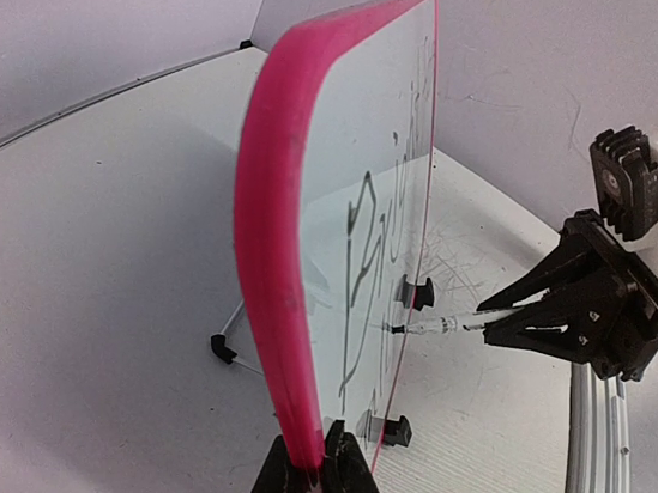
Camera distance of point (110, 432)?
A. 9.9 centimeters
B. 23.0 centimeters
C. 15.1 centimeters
B.
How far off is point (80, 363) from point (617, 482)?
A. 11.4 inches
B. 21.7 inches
B.
